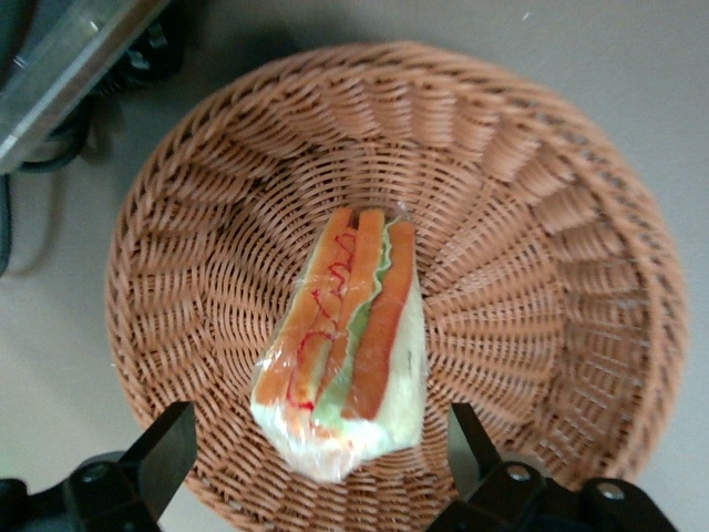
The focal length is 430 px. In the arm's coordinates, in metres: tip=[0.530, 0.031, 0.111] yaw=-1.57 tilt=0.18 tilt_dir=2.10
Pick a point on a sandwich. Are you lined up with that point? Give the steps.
Sandwich: at (346, 346)
Where the gripper would land: (325, 409)
Offset right in the image ≈ 0.009 m
Offset up in the image ≈ 0.026 m
Image right, in the arm's axes = (cos(yaw), sin(yaw)) = (cos(-1.57), sin(-1.57)) = (0.001, -1.000)
Image up, in the arm's axes = (-sin(yaw), cos(yaw)) = (1.000, 0.001)
Move = offset right × image right + offset up × image up = 0.009 × (0.001, -1.000) + 0.026 × (1.000, 0.001) = (0.026, -0.009) m
New position = tip + move = (0.530, 0.031) + (0.026, -0.009) = (0.556, 0.022) m
Distance to move = √(0.026² + (-0.009)²) = 0.028 m
Lined up (within 0.02 m)? 0.028 ≥ 0.02, so no
